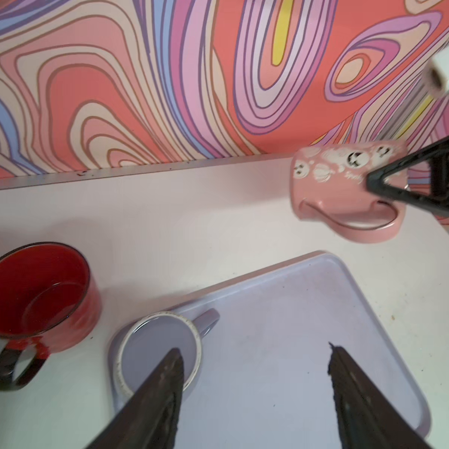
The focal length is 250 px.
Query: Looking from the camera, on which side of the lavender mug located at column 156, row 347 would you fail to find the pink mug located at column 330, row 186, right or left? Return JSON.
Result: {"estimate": "left"}
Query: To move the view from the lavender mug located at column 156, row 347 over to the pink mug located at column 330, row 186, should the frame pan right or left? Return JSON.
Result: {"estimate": "right"}
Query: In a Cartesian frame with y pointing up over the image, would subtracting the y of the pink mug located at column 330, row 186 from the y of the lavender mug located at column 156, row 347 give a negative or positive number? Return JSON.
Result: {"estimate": "negative"}
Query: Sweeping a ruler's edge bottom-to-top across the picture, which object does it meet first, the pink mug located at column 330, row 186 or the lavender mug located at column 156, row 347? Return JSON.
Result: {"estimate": "the lavender mug"}
